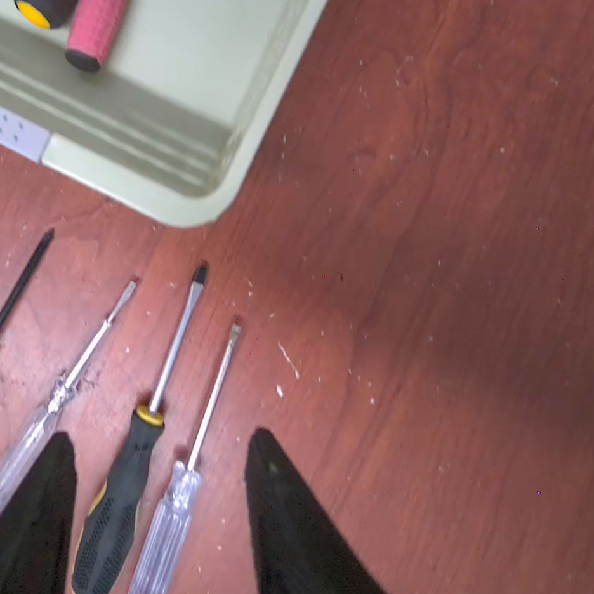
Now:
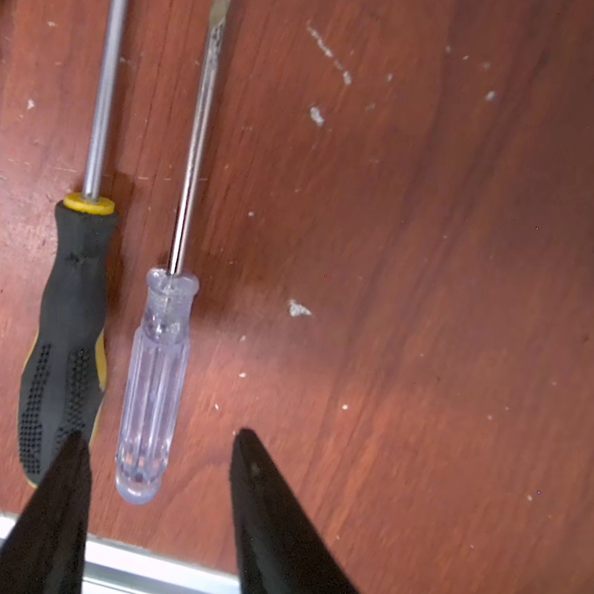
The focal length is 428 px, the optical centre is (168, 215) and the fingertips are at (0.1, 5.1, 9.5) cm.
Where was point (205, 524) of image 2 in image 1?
out of view
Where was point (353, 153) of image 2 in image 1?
[298, 416]
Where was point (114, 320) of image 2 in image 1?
[146, 490]
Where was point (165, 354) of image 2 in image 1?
[175, 522]
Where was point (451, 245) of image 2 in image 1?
[351, 485]
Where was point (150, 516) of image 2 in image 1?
out of view
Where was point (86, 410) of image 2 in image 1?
[125, 549]
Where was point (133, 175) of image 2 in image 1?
[175, 401]
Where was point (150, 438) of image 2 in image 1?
[153, 585]
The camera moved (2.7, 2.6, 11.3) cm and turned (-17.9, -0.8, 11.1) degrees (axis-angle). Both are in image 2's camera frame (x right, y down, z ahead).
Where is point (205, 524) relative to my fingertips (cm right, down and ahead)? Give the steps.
In image 1: out of view, so can't triangulate
Depth ≈ 15.7 cm
Right of the camera ≈ 1.4 cm
Down from the camera ≈ 10.6 cm
From the fingertips = (right, down, depth) - fingertips = (1.4, 10.6, 15.7) - (0.1, 5.1, 9.5) = (1.3, 5.5, 6.2) cm
Between the fingers? no
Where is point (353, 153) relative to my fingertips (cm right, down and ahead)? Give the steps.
In image 1: (298, 416)
Lens distortion: small, but non-square pixels can throw off triangulation
Depth ≈ 12.2 cm
Right of the camera = (x - centre x) × depth / focal length = (353 - 168) × 12.2 / 428 = 5.3 cm
Down from the camera = (y - centre y) × depth / focal length = (153 - 215) × 12.2 / 428 = -1.8 cm
From the fingertips = (right, down, depth) - fingertips = (5.3, -1.8, 12.2) - (0.1, 5.1, 9.5) = (5.2, -6.9, 2.7) cm
Between the fingers? no
